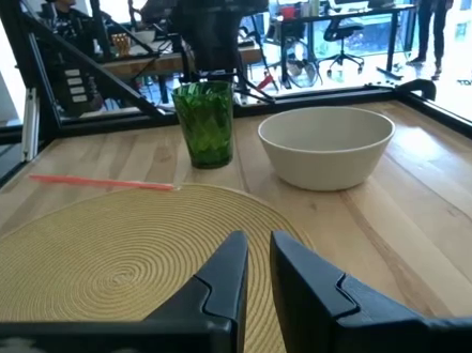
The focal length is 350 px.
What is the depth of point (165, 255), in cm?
34.8
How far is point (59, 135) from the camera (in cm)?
71.5
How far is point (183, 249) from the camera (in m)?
0.353
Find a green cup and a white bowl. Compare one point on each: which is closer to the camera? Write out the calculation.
Green cup: at (203, 100), depth ≈ 45.6 cm
White bowl: at (324, 142), depth ≈ 51.3 cm
Depths: 45.6 < 51.3
Answer: green cup
